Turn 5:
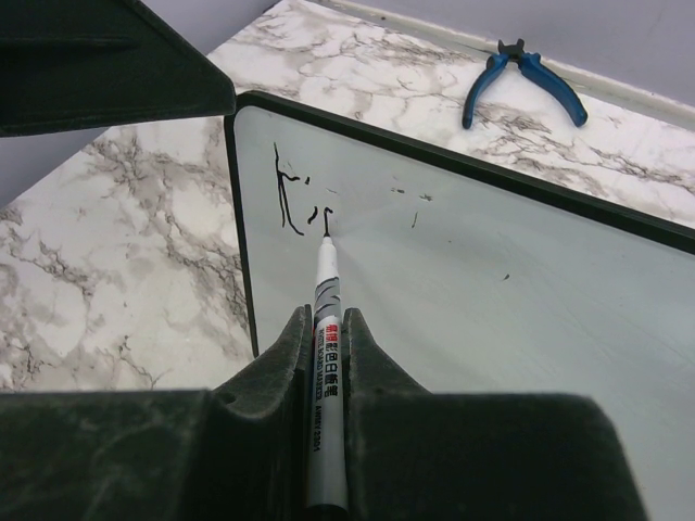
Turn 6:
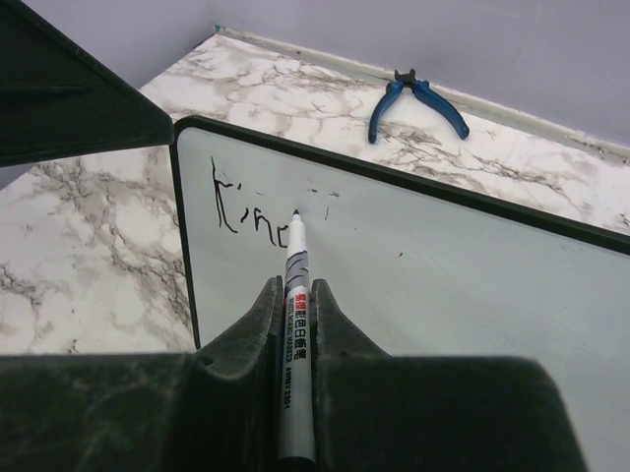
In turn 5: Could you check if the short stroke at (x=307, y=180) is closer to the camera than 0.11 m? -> Nope
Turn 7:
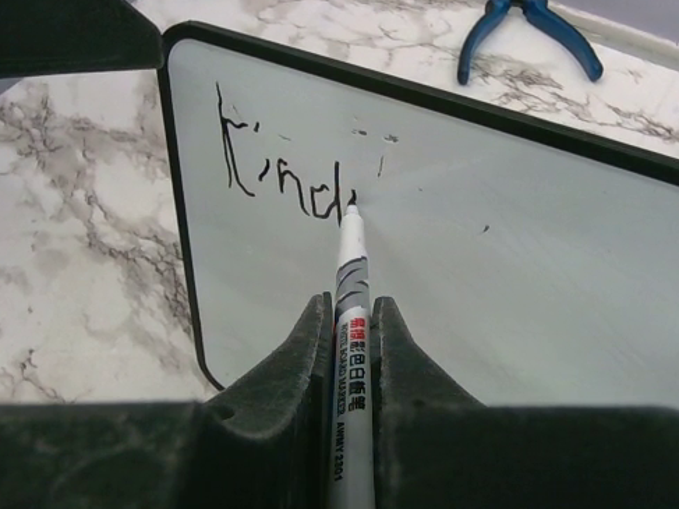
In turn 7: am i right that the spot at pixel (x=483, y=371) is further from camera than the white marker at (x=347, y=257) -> Yep
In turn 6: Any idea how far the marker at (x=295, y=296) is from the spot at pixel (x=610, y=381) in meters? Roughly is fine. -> 0.16 m
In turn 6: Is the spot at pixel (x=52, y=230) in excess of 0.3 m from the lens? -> Yep
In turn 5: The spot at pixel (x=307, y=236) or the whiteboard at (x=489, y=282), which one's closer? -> The whiteboard at (x=489, y=282)
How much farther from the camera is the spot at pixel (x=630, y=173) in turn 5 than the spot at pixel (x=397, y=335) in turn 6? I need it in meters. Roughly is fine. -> 0.18 m
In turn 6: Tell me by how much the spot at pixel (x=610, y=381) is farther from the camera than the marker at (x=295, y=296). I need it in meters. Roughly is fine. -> 0.04 m
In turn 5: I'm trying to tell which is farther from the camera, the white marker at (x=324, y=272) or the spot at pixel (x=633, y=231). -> The white marker at (x=324, y=272)
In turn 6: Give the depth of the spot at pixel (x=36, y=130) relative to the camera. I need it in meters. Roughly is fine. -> 0.14 m
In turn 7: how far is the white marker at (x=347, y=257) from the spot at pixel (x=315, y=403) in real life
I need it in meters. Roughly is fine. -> 0.08 m
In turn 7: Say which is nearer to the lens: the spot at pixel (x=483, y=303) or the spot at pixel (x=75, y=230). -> The spot at pixel (x=483, y=303)
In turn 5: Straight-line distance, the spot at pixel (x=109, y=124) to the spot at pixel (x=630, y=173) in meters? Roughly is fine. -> 0.43 m
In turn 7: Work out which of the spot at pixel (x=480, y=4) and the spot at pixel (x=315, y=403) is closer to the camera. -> The spot at pixel (x=315, y=403)
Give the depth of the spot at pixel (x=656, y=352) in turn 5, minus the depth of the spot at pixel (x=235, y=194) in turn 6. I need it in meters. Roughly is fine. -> -0.06 m
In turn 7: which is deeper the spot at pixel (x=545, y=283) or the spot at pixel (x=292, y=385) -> The spot at pixel (x=545, y=283)
